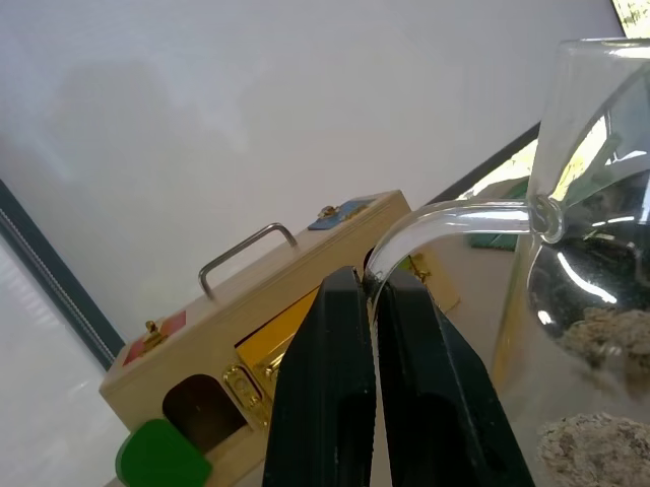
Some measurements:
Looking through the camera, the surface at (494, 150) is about 885 millimeters away.
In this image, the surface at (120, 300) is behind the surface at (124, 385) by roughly 326 millimeters.
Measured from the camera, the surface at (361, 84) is 776 millimeters away.
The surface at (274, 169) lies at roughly 725 millimeters from the camera.
